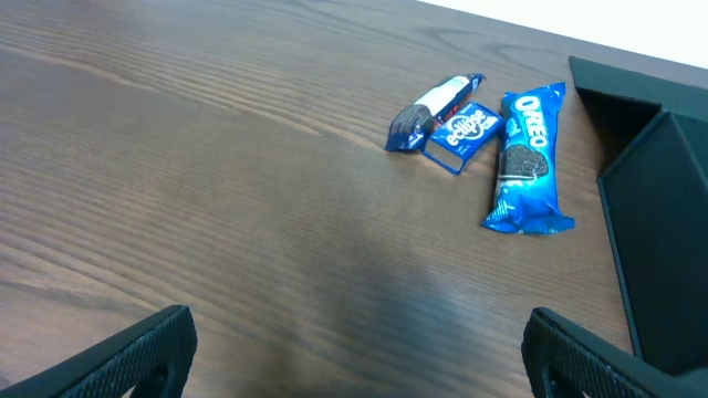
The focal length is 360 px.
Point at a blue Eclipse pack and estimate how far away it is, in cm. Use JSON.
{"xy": [476, 123], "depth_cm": 31.7}
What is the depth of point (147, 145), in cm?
28.7
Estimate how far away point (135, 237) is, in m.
0.234
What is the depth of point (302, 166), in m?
0.292
